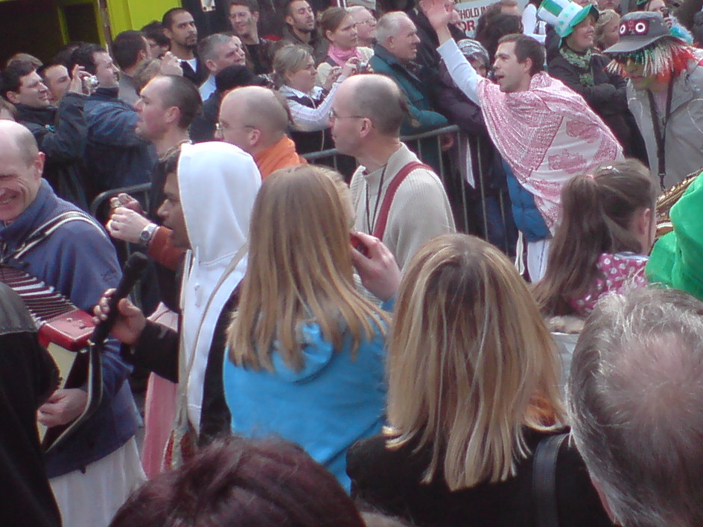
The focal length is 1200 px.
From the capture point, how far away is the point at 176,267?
448 centimetres

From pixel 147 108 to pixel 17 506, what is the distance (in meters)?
2.35

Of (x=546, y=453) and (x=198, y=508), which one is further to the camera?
(x=546, y=453)

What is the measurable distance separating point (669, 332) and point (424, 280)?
2.53ft

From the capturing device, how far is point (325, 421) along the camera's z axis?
9.69ft

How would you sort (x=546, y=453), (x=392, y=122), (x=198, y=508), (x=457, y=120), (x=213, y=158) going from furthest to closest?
(x=457, y=120) → (x=392, y=122) → (x=213, y=158) → (x=546, y=453) → (x=198, y=508)

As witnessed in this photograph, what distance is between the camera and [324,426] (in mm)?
2951

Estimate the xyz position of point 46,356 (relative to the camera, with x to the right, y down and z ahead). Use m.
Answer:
(-0.81, 0.25, 3.41)

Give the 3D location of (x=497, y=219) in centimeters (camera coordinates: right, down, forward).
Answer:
(87, -26, 714)

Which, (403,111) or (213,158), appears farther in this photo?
(403,111)

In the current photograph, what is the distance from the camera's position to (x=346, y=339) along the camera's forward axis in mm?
2972

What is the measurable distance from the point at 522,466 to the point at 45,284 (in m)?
2.03

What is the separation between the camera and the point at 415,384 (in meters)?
2.39

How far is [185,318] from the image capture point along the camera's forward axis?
3786 mm

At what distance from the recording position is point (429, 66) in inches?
269

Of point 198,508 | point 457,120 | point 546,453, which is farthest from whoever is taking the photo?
point 457,120

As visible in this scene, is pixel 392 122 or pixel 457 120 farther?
pixel 457 120

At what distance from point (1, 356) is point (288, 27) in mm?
8394

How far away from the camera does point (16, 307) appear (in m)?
3.31

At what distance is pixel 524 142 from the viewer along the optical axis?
5606 mm

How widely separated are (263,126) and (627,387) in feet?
10.6

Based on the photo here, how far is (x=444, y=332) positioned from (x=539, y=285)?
919mm

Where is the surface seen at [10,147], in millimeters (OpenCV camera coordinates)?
(-1104, -386, 4102)
